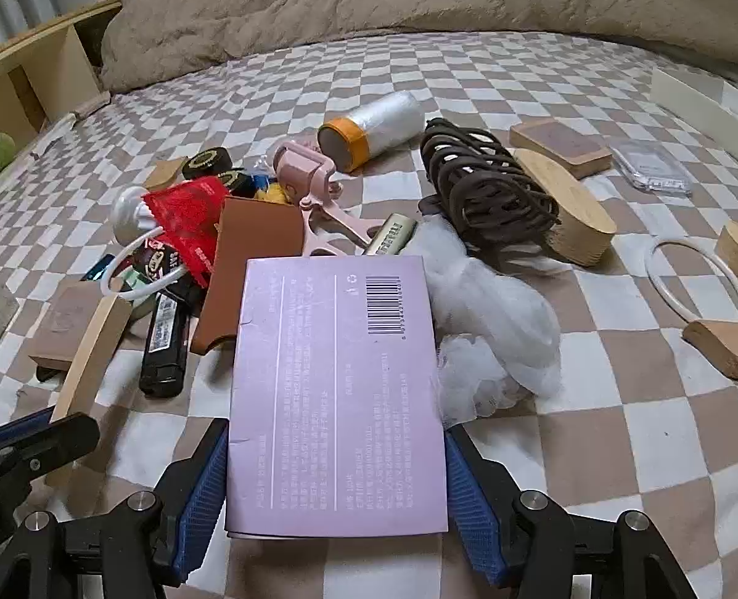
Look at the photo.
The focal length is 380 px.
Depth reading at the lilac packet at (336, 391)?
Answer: 10.9 centimetres
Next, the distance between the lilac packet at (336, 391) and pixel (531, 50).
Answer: 66.0 centimetres
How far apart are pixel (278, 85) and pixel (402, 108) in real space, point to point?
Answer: 30.6 centimetres
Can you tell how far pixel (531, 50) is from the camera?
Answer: 49.8 centimetres
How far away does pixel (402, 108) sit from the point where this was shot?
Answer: 27.8 centimetres
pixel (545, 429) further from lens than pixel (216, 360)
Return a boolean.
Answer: false
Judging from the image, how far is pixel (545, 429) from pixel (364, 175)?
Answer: 21.1 centimetres
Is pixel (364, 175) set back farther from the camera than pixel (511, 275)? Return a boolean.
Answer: true
